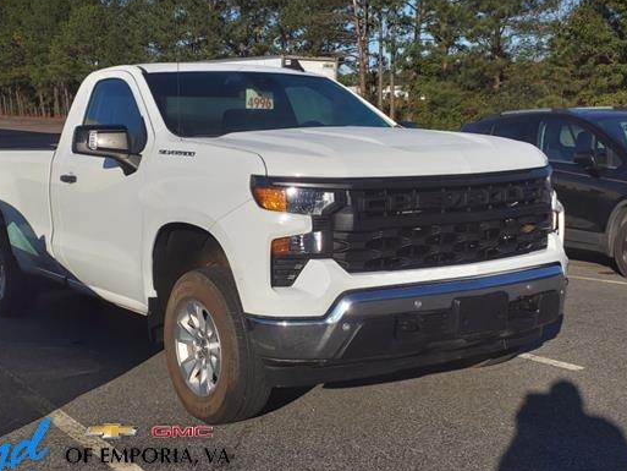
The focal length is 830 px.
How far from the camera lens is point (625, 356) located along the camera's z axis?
565 centimetres

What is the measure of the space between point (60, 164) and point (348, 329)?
2.95 m

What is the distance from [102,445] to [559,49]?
31099 millimetres

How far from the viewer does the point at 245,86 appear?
5.41m

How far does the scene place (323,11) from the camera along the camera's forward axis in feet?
158

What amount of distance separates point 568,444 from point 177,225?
7.51 ft

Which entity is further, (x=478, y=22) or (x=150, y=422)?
(x=478, y=22)

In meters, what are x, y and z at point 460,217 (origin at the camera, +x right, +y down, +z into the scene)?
(0.71, -0.09, 4.05)

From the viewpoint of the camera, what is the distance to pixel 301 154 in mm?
3907

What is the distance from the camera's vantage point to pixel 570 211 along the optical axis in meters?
8.84

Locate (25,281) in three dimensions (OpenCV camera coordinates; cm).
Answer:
(-241, 39, 683)

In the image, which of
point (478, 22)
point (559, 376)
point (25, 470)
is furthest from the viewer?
point (478, 22)

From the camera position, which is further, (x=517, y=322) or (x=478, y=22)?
(x=478, y=22)

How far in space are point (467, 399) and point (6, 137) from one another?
42.4 metres

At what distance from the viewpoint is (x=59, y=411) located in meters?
4.63

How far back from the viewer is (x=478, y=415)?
4532 millimetres

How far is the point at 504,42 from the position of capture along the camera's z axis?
4088cm

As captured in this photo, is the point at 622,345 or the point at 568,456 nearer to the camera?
the point at 568,456

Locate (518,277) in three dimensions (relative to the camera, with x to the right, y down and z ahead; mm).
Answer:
(1038, 210, 4221)

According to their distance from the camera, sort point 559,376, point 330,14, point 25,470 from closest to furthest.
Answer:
1. point 25,470
2. point 559,376
3. point 330,14

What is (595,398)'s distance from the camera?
4.81m

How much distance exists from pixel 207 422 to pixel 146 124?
1.80 m

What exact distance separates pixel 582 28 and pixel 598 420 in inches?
1091
